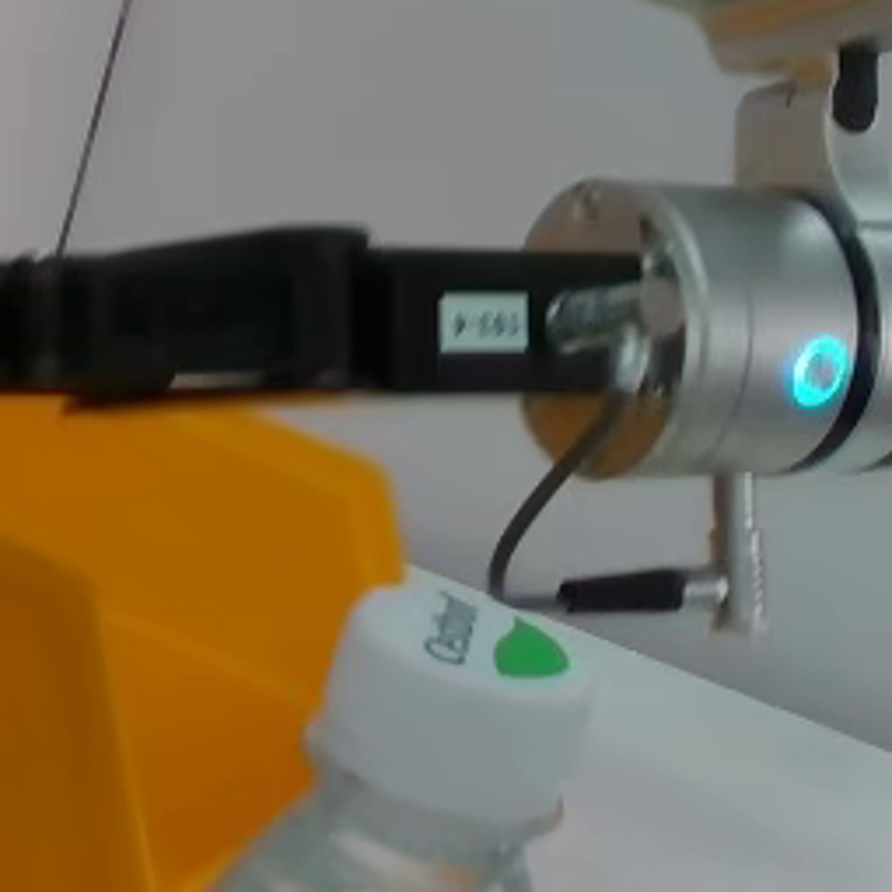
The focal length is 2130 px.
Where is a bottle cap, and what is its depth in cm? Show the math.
Position in the image: (456, 708)
Edge pixels: (335, 654), (579, 751)
Apparent span = sqrt((579 - 335)^2 + (751 - 654)^2) = 263 px
Real span ≈ 3.1 cm
Depth = focal length * real span / apparent span = 2130 * 3.1 / 263 = 25.1 cm
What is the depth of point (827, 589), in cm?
84.6
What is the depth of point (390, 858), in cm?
25.1
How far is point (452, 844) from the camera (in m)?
0.249
